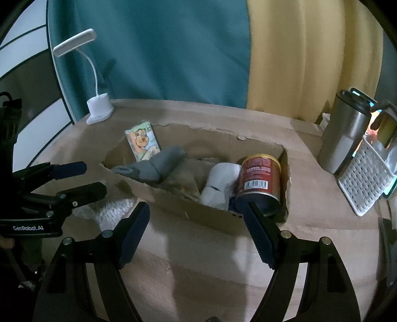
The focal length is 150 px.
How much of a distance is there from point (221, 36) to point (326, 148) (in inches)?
14.40

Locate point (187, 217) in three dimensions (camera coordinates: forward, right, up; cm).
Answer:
(19.4, -1.2, -7.4)

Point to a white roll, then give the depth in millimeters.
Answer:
[221, 181], 203 millimeters

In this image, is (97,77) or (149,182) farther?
(97,77)

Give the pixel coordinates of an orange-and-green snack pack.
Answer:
(142, 142)

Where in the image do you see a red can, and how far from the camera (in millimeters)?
[259,179], 156 millimeters

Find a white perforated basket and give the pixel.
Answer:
(365, 178)

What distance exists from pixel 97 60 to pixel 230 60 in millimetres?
507

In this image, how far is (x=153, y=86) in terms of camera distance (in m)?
0.489

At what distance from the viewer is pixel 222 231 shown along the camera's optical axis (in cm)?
18.6

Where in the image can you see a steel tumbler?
(345,134)

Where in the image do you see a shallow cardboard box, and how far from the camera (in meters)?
(188, 211), 0.170 meters

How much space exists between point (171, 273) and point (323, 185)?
0.980 ft

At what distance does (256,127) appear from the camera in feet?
1.201

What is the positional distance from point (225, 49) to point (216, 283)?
487 millimetres

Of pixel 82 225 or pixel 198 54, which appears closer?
pixel 82 225

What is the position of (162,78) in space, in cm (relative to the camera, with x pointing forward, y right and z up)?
(45.0, -11.8, 28.3)

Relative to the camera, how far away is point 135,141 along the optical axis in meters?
0.237

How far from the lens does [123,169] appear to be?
0.574 ft

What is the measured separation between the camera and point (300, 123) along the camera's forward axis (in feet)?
1.238

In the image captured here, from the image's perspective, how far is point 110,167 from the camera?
220mm

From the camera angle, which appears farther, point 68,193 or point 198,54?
point 198,54

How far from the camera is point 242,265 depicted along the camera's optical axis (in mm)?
151
